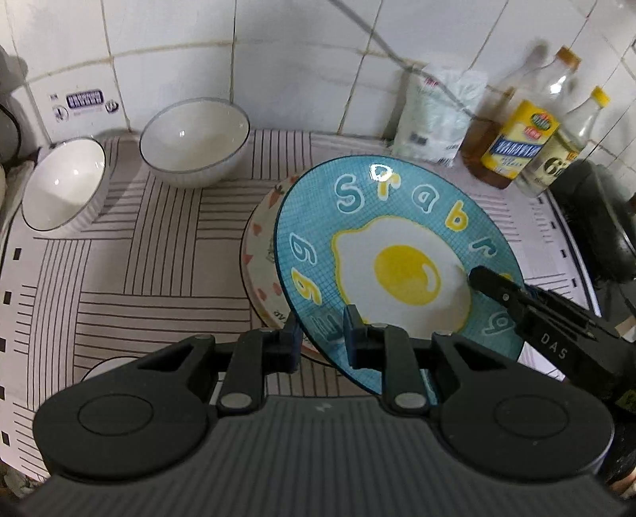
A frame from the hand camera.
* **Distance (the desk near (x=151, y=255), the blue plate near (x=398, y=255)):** 9 inches
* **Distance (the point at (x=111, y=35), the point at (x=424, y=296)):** 16 inches
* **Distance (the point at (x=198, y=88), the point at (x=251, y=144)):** 4 inches
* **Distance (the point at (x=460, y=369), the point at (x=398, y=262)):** 5 inches
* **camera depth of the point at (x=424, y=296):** 8 inches
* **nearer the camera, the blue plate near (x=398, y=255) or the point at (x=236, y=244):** the blue plate near (x=398, y=255)
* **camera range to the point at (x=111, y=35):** 8 inches
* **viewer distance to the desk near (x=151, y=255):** 10 inches
